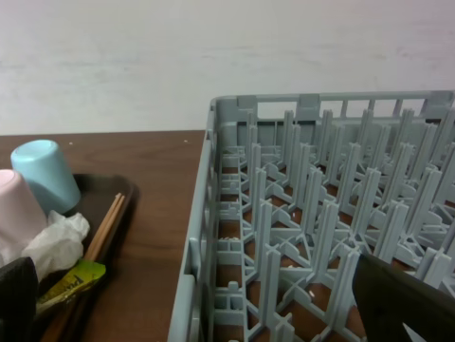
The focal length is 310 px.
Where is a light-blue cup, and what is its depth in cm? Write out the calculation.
Location: (39, 161)
Edge pixels: (27, 142), (66, 210)
Size in pixels = sqrt((66 - 27)^2 + (210 - 142)^2) = 78 px
True size: about 9.9 cm
Distance = focal length * true size / size in pixels = 310 * 9.9 / 78 = 39.3 cm
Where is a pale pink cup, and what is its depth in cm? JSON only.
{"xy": [7, 217], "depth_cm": 31.3}
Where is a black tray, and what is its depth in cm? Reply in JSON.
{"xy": [100, 186], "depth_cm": 45.2}
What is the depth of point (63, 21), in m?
0.534
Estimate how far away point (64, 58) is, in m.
0.566
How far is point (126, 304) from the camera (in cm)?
28.1
